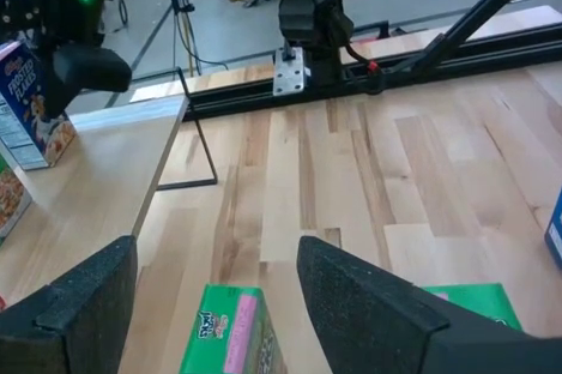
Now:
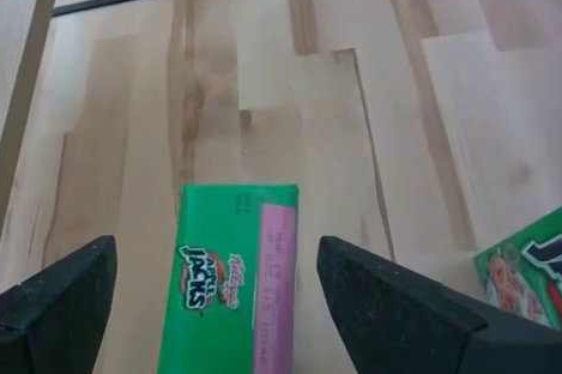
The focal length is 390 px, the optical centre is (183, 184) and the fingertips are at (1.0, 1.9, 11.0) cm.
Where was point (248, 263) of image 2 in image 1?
[230, 319]
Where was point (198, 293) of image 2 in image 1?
[204, 331]
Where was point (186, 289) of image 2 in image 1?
[199, 329]
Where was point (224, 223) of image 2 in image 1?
[221, 301]
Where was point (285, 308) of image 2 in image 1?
[244, 340]
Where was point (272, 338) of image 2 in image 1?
[236, 352]
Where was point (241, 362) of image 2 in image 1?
[219, 362]
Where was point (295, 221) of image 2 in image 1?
[256, 304]
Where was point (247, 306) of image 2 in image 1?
[226, 338]
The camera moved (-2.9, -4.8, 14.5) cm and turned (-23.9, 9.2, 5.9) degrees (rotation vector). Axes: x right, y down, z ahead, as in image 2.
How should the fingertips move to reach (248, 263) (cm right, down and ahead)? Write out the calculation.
Match in image 1: (230, 319)
Lens distortion: small
Corrected for the turn = (230, 319) rotated by (23.9, -9.2, -5.9) degrees = (170, 149)
Parallax in y = 149 - 263 = -114 px
Pixels from centre = 149 - 184 = -35 px
Depth = (focal length × move down - pixels from centre × move ahead) / parallax = (390 × (-4.8) - (-35) × 14.5) / (-114) = (-1872 - (-507.5)) / (-114) = -1364.5 / (-114) = 12.0 cm
Right of the camera = (x - centre x) × depth / focal length = (248 - 183) × 12.0 / 390 = 2.0 cm
Down from the camera = (y - centre y) × depth / focal length = (263 - 184) × 12.0 / 390 = 2.4 cm
Offset = (right, down, depth) - fingertips = (2.0, 2.4, 12.0) - (1.0, 1.9, 11.0) = (1.0, 0.5, 1.0) cm
Between the fingers? maybe
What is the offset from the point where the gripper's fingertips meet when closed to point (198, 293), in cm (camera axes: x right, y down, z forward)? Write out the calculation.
Match in image 1: (204, 331)
Lens distortion: small
Corrected for the turn = (204, 331) rotated by (23.9, -9.2, -5.9) degrees = (147, 162)
Parallax in y = 162 - 293 = -131 px
Pixels from centre = 162 - 184 = -22 px
Depth = (focal length × move down - pixels from centre × move ahead) / parallax = (390 × (-4.8) - (-22) × 14.5) / (-131) = (-1872 - (-319)) / (-131) = -1553 / (-131) = 11.9 cm
Right of the camera = (x - centre x) × depth / focal length = (198 - 183) × 11.9 / 390 = 0.5 cm
Down from the camera = (y - centre y) × depth / focal length = (293 - 184) × 11.9 / 390 = 3.3 cm
Offset = (right, down, depth) - fingertips = (0.5, 3.3, 11.9) - (1.0, 1.9, 11.0) = (-0.5, 1.4, 0.9) cm
Between the fingers? maybe
